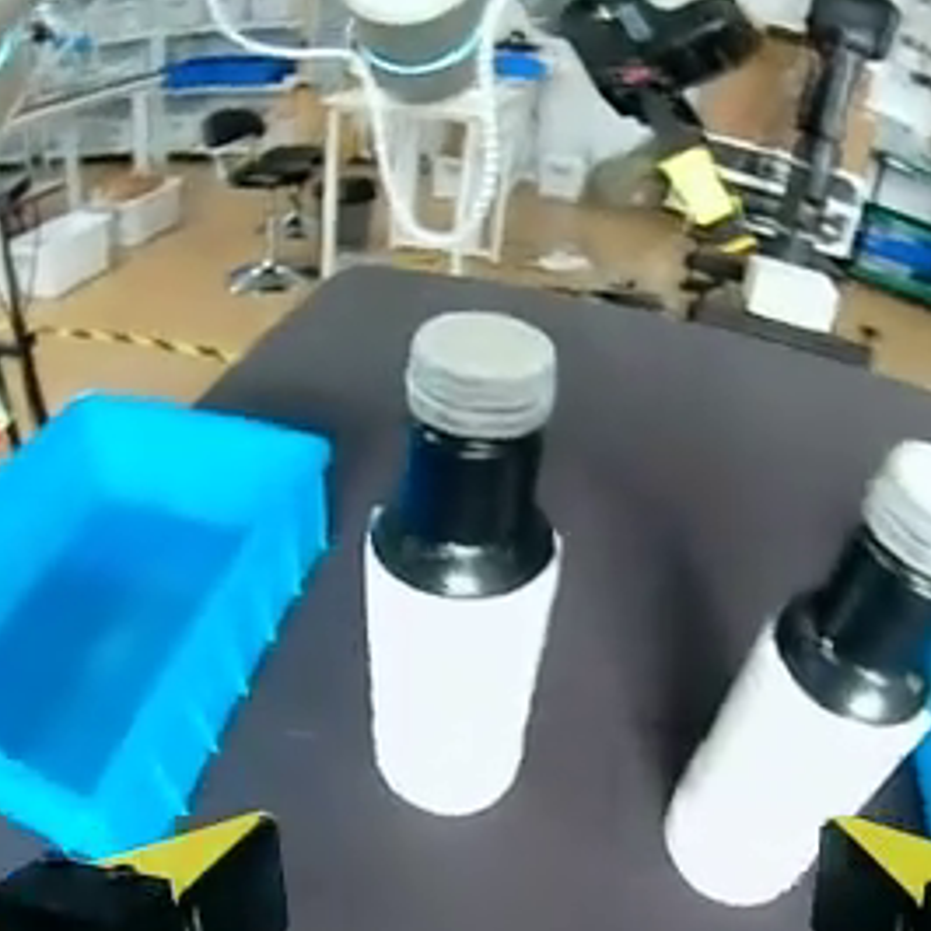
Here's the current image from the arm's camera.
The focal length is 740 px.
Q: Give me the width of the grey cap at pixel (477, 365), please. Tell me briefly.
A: About 38 mm.
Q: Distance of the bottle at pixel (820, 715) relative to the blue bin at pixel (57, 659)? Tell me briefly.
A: roughly 339 mm
